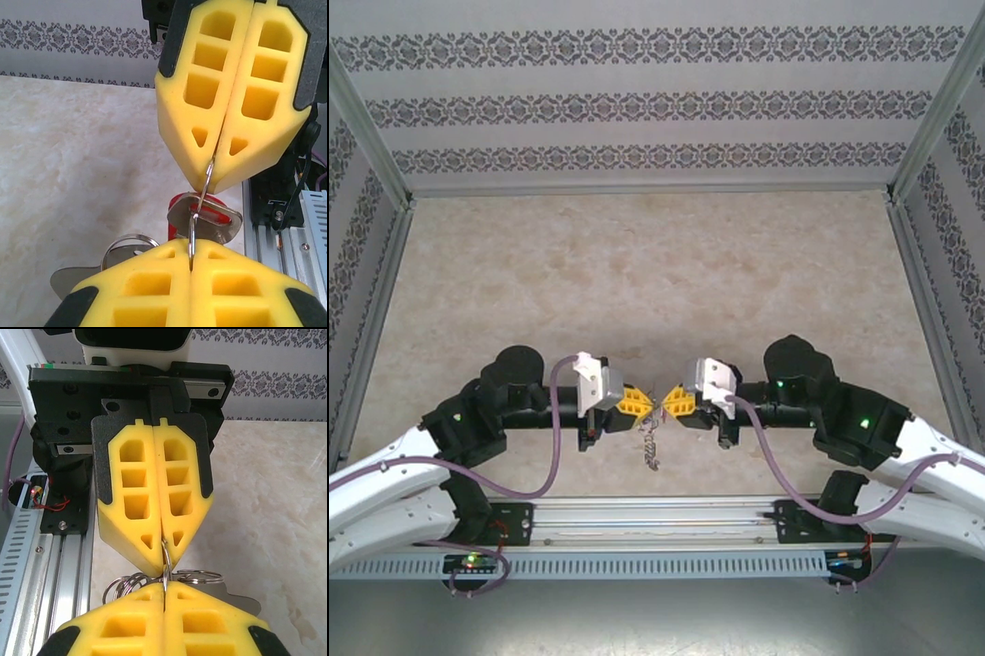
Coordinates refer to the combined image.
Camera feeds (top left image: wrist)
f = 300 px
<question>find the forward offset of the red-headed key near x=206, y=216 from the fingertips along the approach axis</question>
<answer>0.4 inches</answer>
